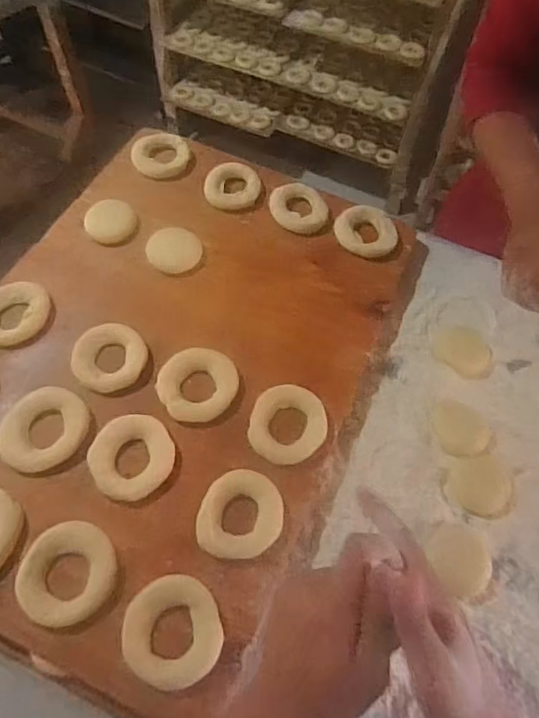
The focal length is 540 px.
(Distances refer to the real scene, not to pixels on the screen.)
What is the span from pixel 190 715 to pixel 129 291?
0.42 metres

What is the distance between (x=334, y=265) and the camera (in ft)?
2.25

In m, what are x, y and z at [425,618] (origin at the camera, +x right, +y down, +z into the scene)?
(0.097, 0.156, 0.352)

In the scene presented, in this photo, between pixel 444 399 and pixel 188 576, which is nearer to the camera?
pixel 188 576

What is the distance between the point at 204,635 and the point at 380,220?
507 millimetres

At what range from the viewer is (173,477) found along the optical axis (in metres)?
0.56

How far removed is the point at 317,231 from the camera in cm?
70.3

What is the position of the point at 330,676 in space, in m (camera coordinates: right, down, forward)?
(0.039, 0.192, 0.361)

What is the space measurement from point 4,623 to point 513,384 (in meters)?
0.57

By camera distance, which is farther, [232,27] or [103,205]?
[232,27]

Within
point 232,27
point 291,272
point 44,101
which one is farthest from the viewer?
point 44,101

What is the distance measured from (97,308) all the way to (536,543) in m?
0.55

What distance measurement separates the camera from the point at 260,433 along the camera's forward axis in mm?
581

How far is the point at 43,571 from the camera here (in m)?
0.52

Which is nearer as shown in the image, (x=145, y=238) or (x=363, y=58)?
(x=145, y=238)

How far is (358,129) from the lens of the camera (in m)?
1.78

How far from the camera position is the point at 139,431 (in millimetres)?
572

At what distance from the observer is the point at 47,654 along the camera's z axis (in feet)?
1.65

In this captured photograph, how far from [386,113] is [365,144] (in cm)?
17.0

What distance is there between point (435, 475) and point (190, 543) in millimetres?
260

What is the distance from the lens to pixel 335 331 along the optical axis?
0.65 m

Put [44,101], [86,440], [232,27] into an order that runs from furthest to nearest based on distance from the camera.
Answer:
[44,101] > [232,27] > [86,440]

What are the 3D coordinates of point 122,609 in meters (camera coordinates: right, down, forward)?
(-0.125, 0.212, 0.513)
